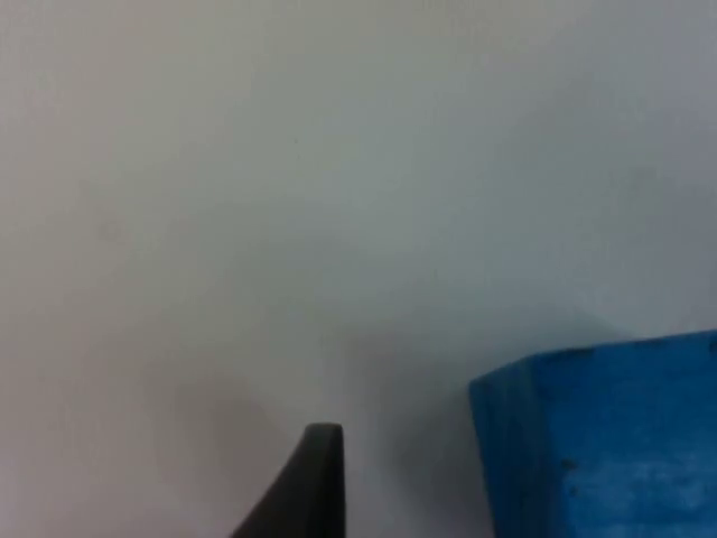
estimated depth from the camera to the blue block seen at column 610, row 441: 96 mm
